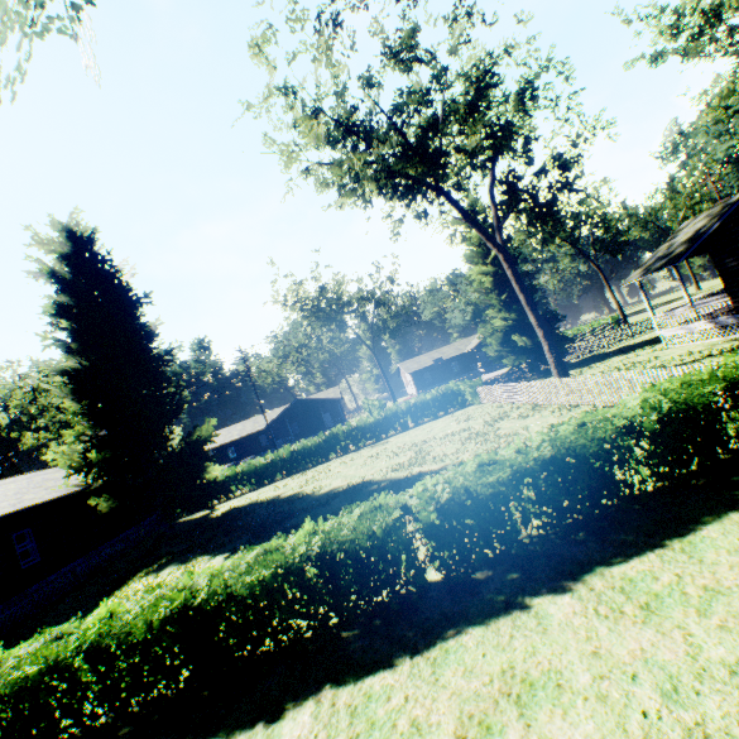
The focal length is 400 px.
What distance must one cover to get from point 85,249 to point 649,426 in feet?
95.5

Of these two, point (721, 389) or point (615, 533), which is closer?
point (615, 533)

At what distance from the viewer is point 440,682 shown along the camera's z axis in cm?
532

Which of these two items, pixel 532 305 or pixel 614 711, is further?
pixel 532 305

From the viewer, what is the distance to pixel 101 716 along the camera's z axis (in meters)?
6.89

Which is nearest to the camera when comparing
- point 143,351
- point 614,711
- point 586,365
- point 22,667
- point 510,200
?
point 614,711

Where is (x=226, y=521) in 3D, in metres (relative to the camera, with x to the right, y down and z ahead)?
(-7.79, 8.27, 22.36)

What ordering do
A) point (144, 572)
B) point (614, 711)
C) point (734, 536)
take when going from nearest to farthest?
point (614, 711)
point (734, 536)
point (144, 572)

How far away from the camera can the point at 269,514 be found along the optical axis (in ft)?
64.7

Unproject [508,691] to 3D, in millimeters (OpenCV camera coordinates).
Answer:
(1626, 3759, 4790)

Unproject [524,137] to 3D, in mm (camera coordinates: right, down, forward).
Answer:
(9808, -14670, 25099)

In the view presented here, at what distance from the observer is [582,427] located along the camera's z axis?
7.86m

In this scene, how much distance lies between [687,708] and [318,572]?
5.68 metres

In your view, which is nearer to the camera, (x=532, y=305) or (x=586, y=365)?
(x=532, y=305)

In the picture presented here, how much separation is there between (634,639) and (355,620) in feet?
13.7

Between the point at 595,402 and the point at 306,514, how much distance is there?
12590 mm

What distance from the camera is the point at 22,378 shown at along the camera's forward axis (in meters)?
44.3

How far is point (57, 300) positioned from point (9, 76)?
17.7 m

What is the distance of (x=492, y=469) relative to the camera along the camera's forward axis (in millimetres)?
7557

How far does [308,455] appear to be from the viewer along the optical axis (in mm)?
31908

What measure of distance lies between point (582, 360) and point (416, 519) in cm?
3078

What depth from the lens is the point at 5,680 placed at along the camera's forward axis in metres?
6.72

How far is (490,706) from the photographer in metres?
4.68
